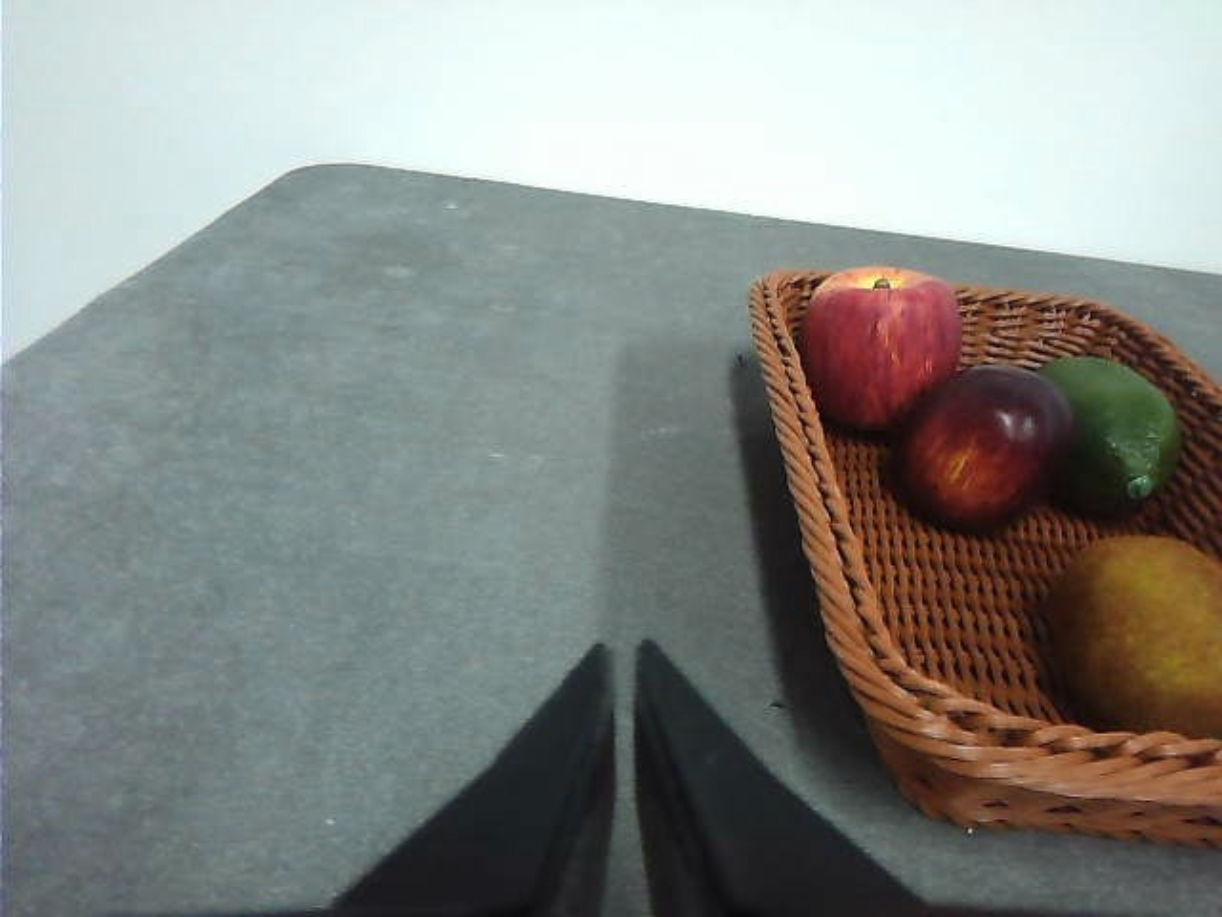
Can I get the width of the dark red-purple fruit at (978, 446)? Answer: The true width of the dark red-purple fruit at (978, 446) is 2.6 inches.
i need the depth for the brown wicker basket Answer: Along the camera's viewing axis, the brown wicker basket is 9.8 inches out.
Hey, which is nearer the camera, the golden fruit or the dark red-purple fruit at (978, 446)? Answer: For the golden fruit versus the dark red-purple fruit at (978, 446), closer to the camera is the golden fruit.
Let me check the distance from the red apple at (879, 342) to the dark red-purple fruit at (978, 446). Answer: The dark red-purple fruit at (978, 446) lies at a distance from the red apple of about 2.6 inches.
